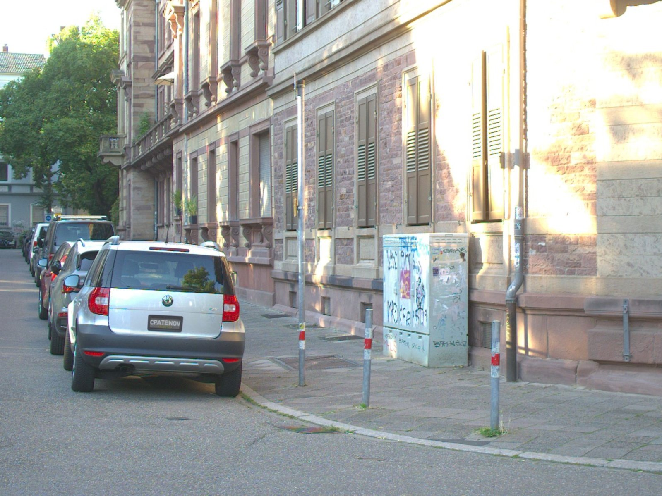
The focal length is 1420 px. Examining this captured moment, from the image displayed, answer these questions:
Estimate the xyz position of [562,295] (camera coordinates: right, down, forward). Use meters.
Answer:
(2.48, 0.50, 15.21)

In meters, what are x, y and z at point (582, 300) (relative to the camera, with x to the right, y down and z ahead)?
(2.66, 0.55, 14.98)

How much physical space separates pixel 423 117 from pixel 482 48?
8.46ft

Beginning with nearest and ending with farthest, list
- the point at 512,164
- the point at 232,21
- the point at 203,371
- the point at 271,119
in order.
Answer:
the point at 203,371 < the point at 512,164 < the point at 271,119 < the point at 232,21

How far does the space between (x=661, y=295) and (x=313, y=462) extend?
208 inches

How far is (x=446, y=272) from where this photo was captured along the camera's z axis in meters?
17.1

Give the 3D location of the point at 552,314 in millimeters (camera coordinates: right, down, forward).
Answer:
(2393, 714, 15297)

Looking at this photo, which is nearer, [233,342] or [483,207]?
[233,342]

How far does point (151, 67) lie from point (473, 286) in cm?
4724

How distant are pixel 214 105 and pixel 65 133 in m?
37.1

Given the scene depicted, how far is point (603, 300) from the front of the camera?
14.6m

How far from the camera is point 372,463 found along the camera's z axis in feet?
34.7

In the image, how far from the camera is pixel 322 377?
16804 millimetres

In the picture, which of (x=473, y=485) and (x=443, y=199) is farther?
(x=443, y=199)

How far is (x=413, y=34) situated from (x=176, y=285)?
7.01 metres

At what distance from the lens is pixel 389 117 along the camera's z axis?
21.5m

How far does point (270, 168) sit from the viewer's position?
3187cm

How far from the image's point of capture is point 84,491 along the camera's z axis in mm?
8710

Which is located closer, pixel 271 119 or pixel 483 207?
pixel 483 207

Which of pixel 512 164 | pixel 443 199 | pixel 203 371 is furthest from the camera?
pixel 443 199

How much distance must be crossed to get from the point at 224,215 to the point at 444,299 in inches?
847

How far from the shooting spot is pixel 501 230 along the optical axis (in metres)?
16.5

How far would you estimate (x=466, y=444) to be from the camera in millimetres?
11857
